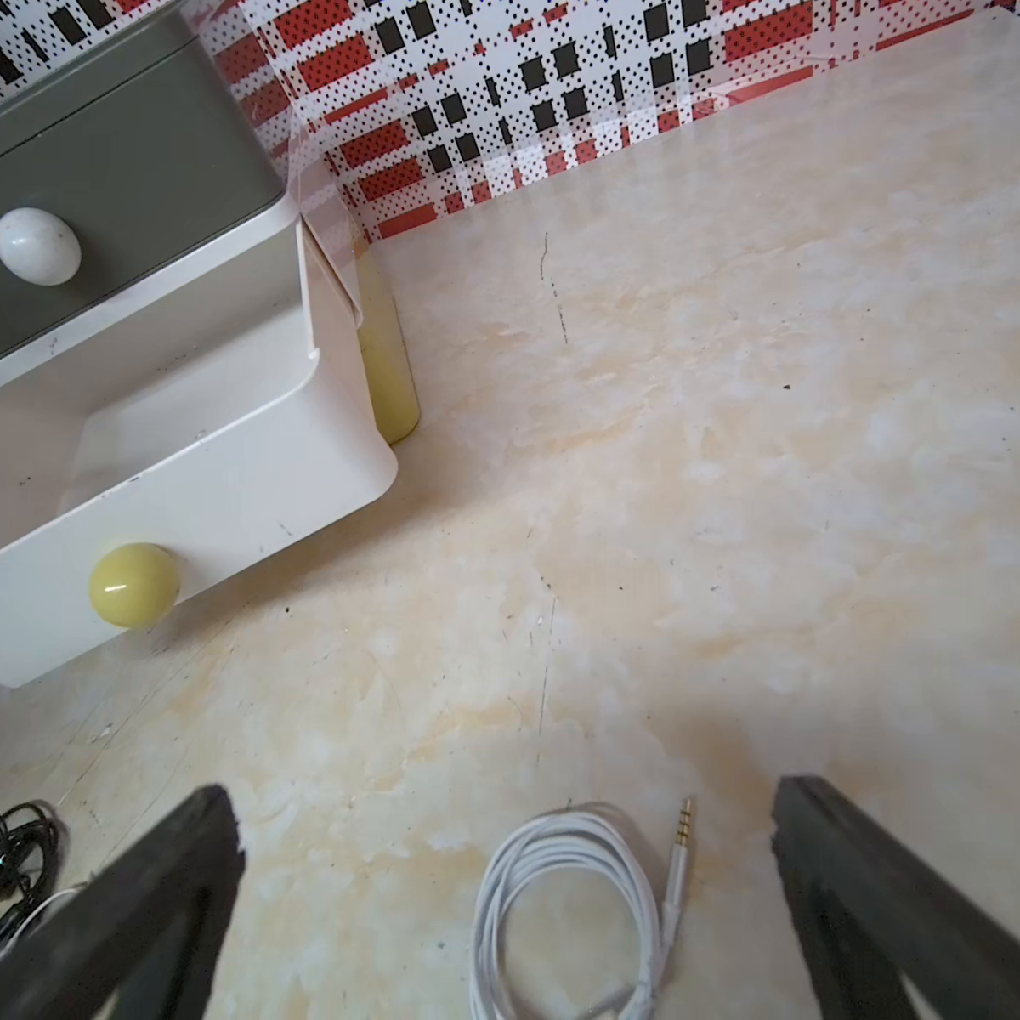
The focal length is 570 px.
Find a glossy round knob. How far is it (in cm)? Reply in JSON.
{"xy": [35, 242], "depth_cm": 23.7}
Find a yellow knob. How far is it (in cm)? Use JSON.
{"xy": [137, 571], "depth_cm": 20.6}
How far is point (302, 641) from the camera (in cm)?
30.4
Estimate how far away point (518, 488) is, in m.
0.316
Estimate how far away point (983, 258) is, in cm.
29.9
